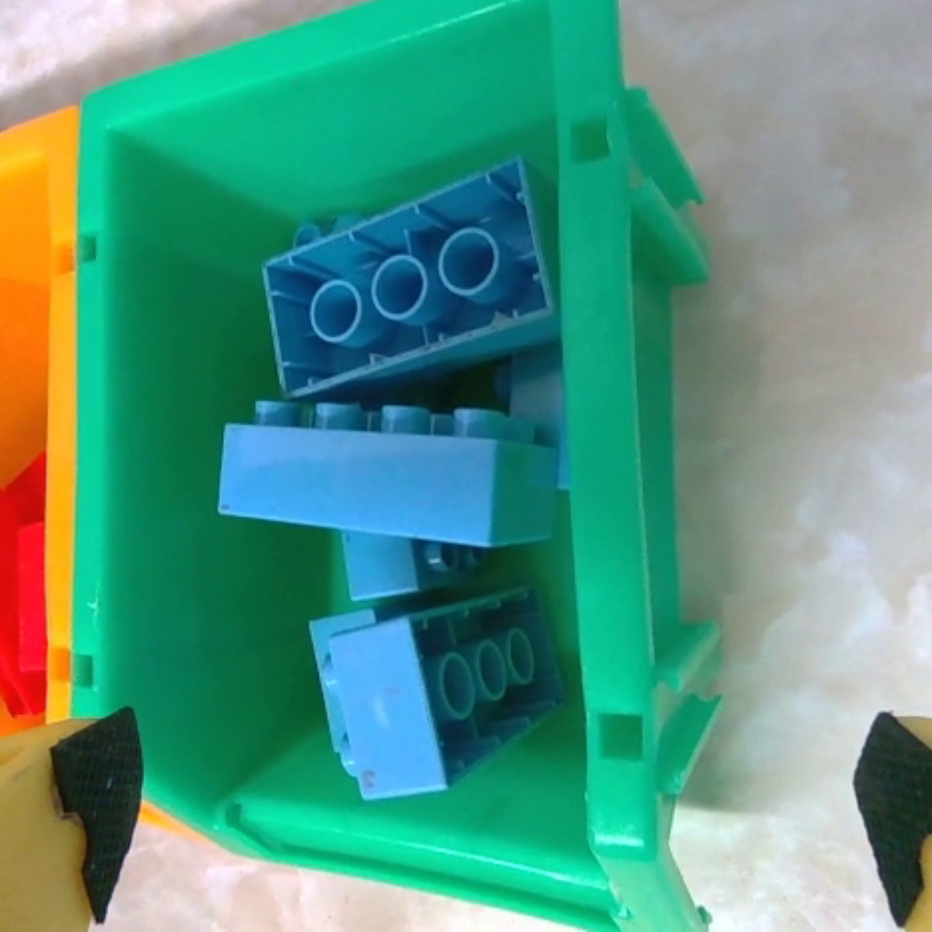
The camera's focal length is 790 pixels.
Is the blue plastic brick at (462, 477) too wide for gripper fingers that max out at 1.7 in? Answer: No.
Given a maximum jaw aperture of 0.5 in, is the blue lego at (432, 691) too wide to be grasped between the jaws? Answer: Yes.
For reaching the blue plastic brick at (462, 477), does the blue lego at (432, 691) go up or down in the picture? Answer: Up.
